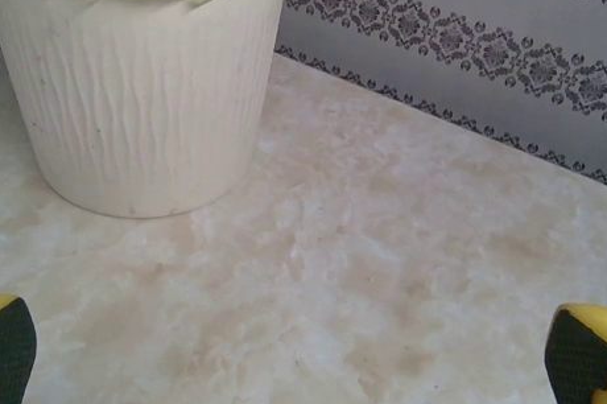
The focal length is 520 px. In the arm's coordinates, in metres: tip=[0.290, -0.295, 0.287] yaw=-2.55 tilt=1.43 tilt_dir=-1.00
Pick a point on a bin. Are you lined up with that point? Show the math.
Bin: at (136, 79)
Spot straight below the gripper: below the image
Error right in the image ~ -0.095 m
Error up in the image ~ 0.262 m
Image right, in the arm's axes = (cos(yaw), sin(yaw)) = (cos(-2.55), sin(-2.55)) = (-0.830, -0.558)
Image up, in the arm's axes = (-sin(yaw), cos(yaw)) = (0.558, -0.830)
Move = error right * image right + error up * image up = -0.095 * (-0.830, -0.558) + 0.262 * (0.558, -0.830) = (0.225, -0.164) m
Goal = tip + move = (0.290, -0.295) + (0.225, -0.164) = (0.515, -0.459) m
Distance to move = sqrt(0.225**2 + (-0.164)**2) = 0.278 m
Lined up (within 0.02 m)? 0.278 >= 0.02, so no
